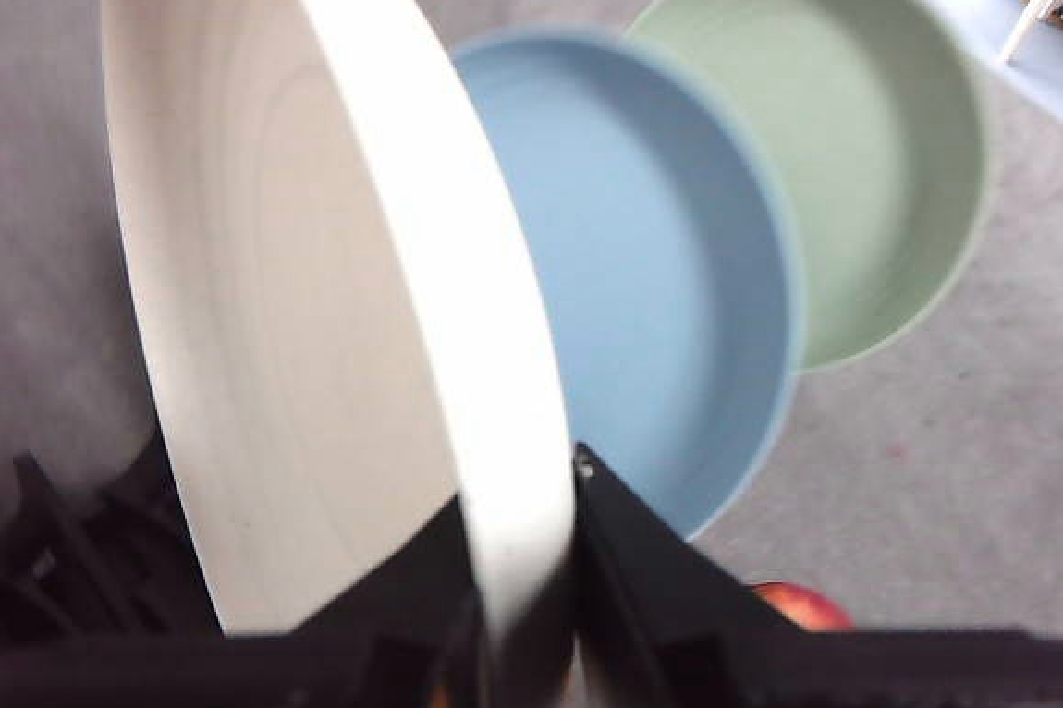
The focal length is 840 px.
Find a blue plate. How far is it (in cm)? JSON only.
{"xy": [660, 283], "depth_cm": 29.4}
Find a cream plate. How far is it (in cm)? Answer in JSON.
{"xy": [311, 304], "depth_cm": 18.9}
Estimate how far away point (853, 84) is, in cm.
38.5
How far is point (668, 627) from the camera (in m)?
0.079
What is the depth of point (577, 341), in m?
0.313
